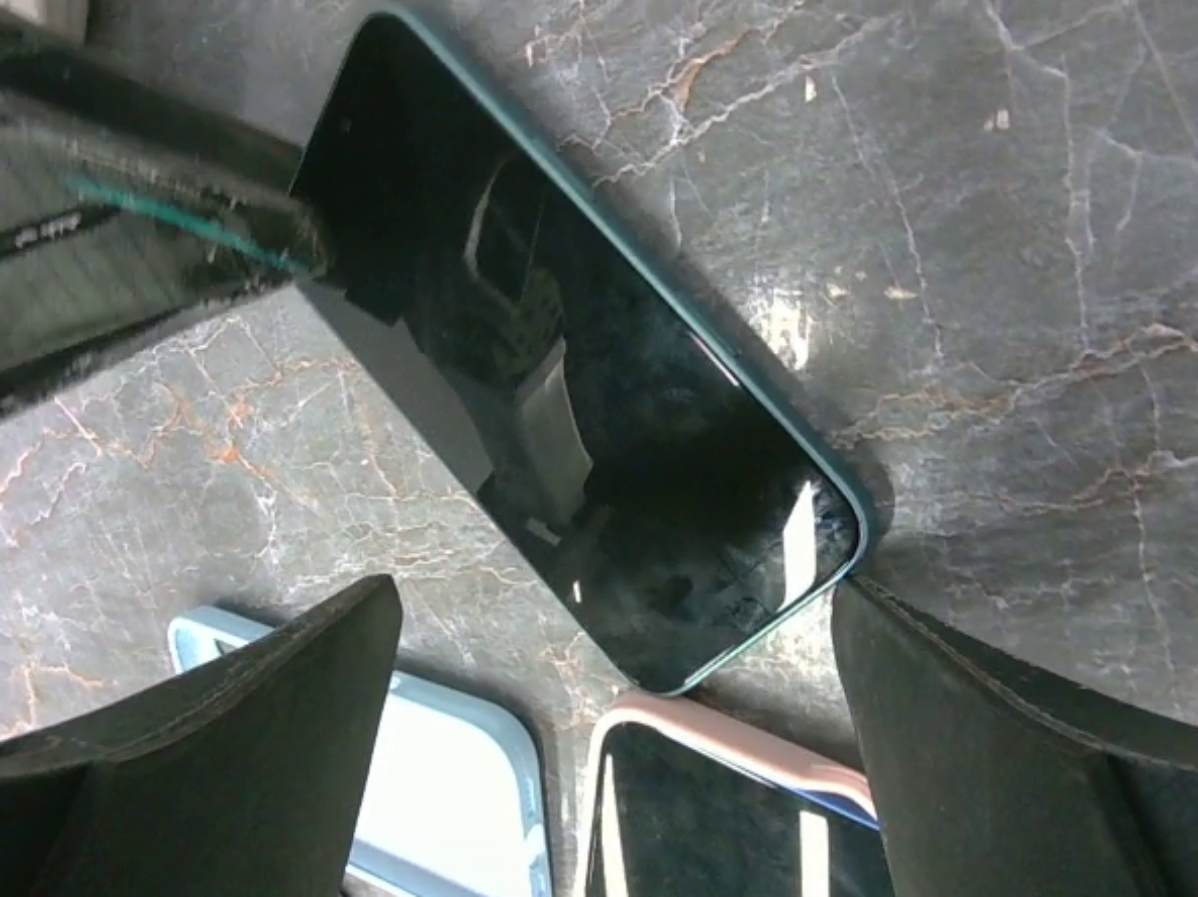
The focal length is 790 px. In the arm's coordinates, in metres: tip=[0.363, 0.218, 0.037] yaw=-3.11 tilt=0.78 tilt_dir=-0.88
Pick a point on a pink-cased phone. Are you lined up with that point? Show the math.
Pink-cased phone: at (679, 720)
Spot straight below the gripper: (662, 563)
Gap right in the picture ~ 0.005 m
Gap up in the picture ~ -0.034 m
Picture right, in the arm's axes = (cos(yaw), sin(yaw)) = (cos(-3.11), sin(-3.11)) = (-1.000, -0.032)
Picture up, in the arm's axes = (-sin(yaw), cos(yaw)) = (0.032, -1.000)
Move = gap right * picture right + gap up * picture up = 0.005 * (-1.000, -0.032) + (-0.034) * (0.032, -1.000) = (-0.006, 0.034) m
New position = tip + move = (0.363, 0.218) + (-0.006, 0.034) = (0.357, 0.252) m
Length of the move = sqrt((-0.006)**2 + 0.034**2) = 0.035 m
Lined up (within 0.02 m)? 0.035 >= 0.02, so no
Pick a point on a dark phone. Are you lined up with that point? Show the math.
Dark phone: at (671, 497)
Spot straight below the gripper: (662, 563)
Gap right in the picture ~ 0.001 m
Gap up in the picture ~ 0.014 m
Picture right, in the arm's axes = (cos(yaw), sin(yaw)) = (cos(-3.11), sin(-3.11)) = (-1.000, -0.032)
Picture up, in the arm's axes = (-sin(yaw), cos(yaw)) = (0.032, -1.000)
Move = gap right * picture right + gap up * picture up = 0.001 * (-1.000, -0.032) + 0.014 * (0.032, -1.000) = (-0.001, -0.014) m
New position = tip + move = (0.363, 0.218) + (-0.001, -0.014) = (0.362, 0.204) m
Length of the move = sqrt((-0.001)**2 + (-0.014)**2) = 0.014 m
Lined up (within 0.02 m)? 0.014 < 0.02, so yes
